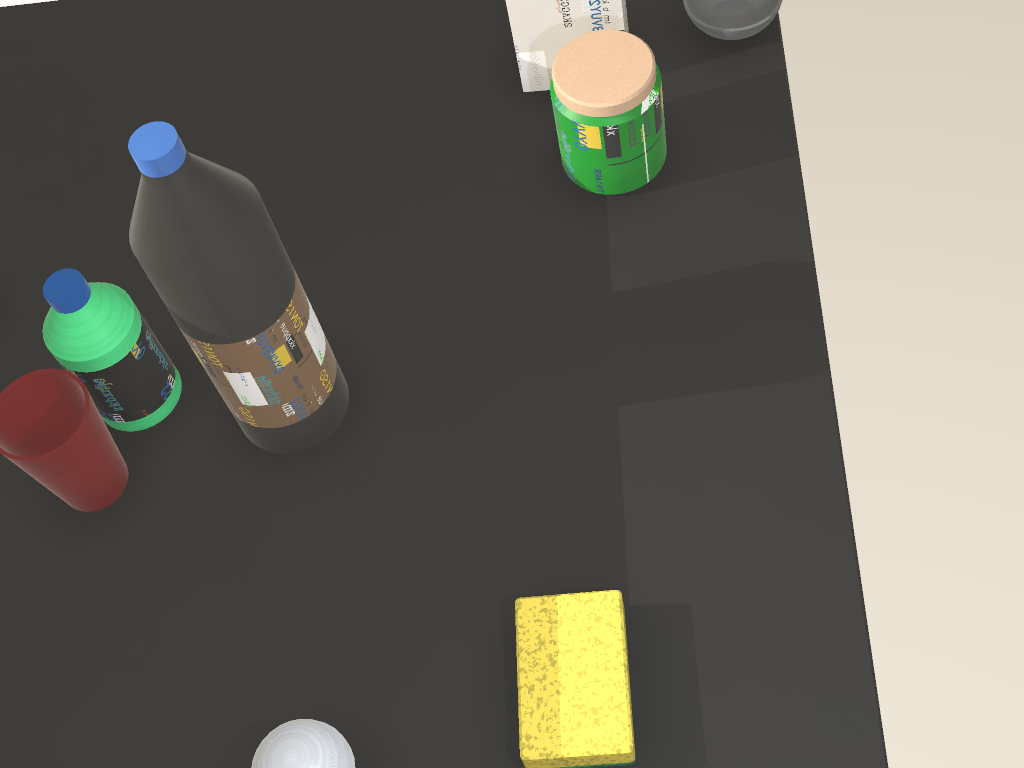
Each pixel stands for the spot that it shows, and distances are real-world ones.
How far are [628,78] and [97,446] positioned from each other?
0.478m

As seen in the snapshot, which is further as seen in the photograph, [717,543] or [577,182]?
[577,182]

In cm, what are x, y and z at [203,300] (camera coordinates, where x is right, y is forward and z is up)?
(-19.6, 92.1, 5.3)

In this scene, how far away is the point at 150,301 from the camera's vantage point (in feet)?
3.906

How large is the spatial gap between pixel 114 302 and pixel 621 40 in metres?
0.432

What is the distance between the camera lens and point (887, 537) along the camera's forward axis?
1.790 meters

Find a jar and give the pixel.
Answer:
(609,111)

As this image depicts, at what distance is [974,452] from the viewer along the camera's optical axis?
1.832 metres

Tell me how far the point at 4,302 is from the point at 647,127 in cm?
55.3

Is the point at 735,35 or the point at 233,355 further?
the point at 735,35

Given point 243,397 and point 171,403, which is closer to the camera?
point 243,397

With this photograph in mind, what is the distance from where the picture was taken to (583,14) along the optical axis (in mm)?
1170

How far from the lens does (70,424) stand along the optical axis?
1087mm

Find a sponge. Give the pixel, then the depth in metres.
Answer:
(574, 681), 0.941 metres

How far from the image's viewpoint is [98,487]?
106.8 centimetres

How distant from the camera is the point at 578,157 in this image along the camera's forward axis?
1.147 metres

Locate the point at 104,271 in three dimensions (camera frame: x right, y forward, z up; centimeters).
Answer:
(-34.2, 121.4, 9.4)

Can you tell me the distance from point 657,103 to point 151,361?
43.3 cm

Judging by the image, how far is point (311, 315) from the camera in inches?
40.18
